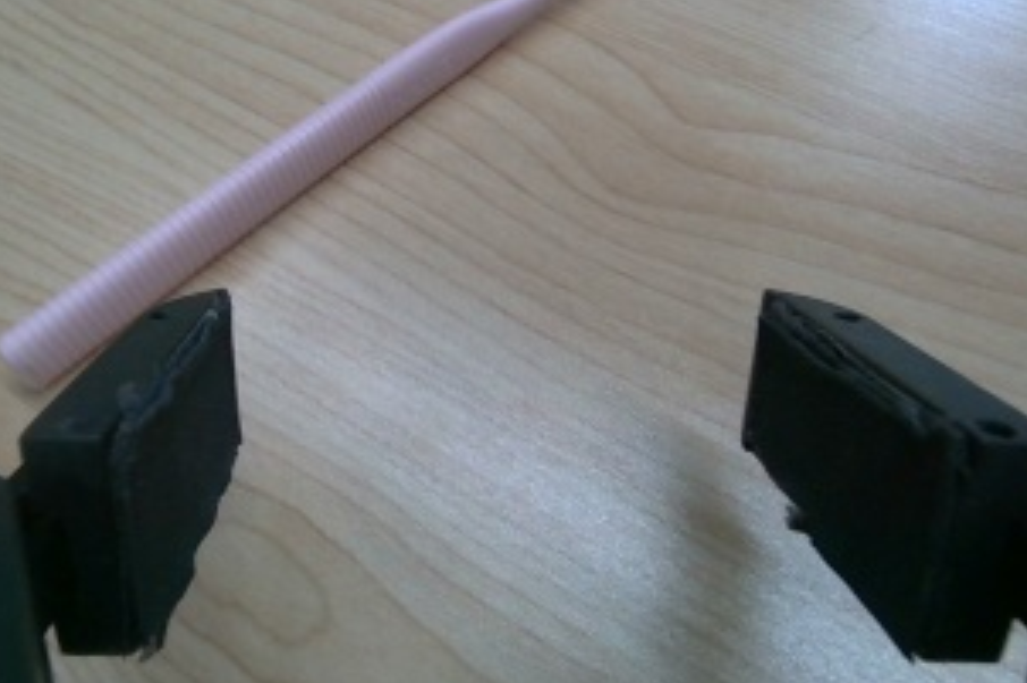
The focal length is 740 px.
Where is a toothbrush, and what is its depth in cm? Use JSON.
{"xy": [144, 266], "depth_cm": 13.8}
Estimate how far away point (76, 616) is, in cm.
6.5
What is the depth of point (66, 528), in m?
0.06
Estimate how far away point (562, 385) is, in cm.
12.7
